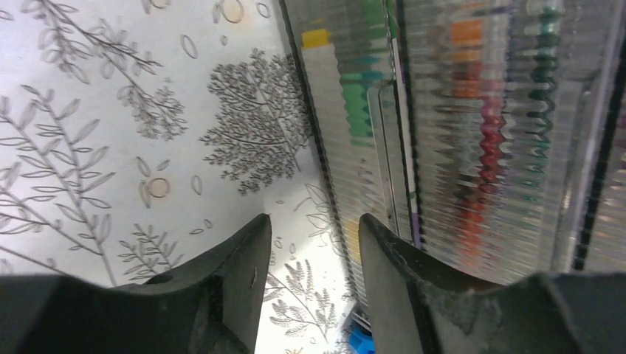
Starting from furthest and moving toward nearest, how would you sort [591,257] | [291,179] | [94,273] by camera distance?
[291,179], [94,273], [591,257]

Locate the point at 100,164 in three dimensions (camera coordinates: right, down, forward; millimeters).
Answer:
(-71, -5, 104)

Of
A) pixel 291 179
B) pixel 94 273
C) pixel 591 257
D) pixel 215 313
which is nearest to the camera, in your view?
pixel 215 313

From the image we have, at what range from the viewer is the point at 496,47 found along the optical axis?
8.4 cm

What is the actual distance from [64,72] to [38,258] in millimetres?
58

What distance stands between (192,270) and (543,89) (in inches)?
3.96

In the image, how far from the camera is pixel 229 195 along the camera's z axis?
137 mm

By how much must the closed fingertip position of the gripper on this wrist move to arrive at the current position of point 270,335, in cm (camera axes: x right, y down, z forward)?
(-2.4, 6.5, 2.3)

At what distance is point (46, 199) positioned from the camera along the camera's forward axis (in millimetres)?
97

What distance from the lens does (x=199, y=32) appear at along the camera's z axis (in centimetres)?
11.4

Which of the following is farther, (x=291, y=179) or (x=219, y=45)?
(x=291, y=179)

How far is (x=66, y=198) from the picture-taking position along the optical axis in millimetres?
100

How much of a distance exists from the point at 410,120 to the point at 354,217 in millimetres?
68

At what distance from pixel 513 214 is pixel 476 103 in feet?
0.119

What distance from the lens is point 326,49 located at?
0.413 ft

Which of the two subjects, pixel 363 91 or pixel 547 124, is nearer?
pixel 547 124

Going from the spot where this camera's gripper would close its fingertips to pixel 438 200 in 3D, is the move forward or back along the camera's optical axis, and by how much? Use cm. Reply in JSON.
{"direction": "back", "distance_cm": 3.2}

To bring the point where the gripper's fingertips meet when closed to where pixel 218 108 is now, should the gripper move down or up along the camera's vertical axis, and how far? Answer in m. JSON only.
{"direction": "up", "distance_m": 0.046}

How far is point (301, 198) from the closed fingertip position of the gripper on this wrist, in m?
0.018

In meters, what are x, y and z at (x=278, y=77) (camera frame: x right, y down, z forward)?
(-0.016, -0.045, 0.138)

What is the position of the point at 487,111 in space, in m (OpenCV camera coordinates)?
(0.051, -0.020, 0.093)

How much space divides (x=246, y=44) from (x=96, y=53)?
2.04 inches

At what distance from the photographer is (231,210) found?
13.9 cm

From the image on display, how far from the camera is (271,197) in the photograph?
151 mm

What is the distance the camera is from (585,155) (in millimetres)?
80

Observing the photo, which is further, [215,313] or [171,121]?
[171,121]
